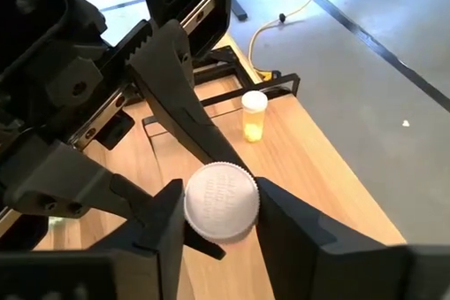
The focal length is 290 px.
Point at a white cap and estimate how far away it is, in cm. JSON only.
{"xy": [220, 190], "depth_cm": 9.6}
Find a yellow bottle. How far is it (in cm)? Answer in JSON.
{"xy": [254, 99], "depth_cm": 30.2}
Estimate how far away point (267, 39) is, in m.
2.047
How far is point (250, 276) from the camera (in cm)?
25.3
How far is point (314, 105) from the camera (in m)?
1.642
